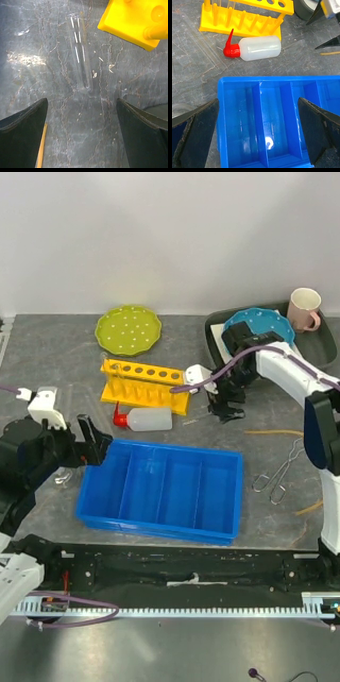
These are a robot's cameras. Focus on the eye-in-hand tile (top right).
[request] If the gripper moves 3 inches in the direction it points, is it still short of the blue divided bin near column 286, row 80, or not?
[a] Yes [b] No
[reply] a
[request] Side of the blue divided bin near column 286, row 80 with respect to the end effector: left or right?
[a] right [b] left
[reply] a
